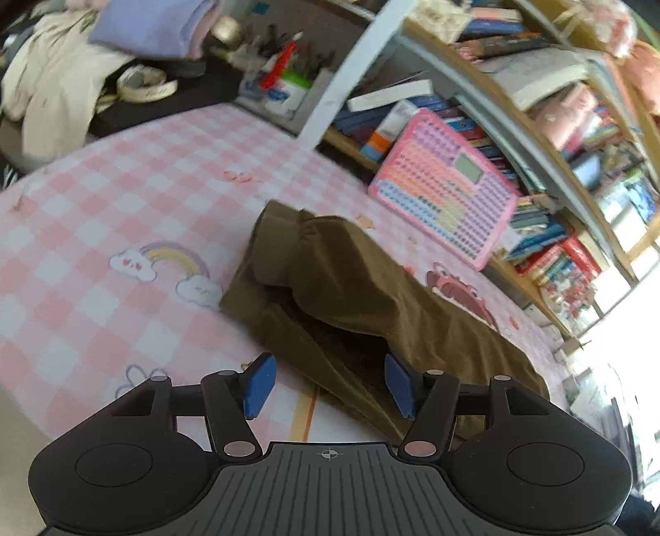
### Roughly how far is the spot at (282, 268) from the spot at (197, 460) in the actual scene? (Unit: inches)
7.2 in

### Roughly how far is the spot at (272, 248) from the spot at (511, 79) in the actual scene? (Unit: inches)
21.5 in

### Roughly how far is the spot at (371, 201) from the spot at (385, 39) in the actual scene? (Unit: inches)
12.2 in

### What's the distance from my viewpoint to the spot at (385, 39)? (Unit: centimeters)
40.8 cm

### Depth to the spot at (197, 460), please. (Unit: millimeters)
53 mm

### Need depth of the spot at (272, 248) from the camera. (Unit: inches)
9.0 in

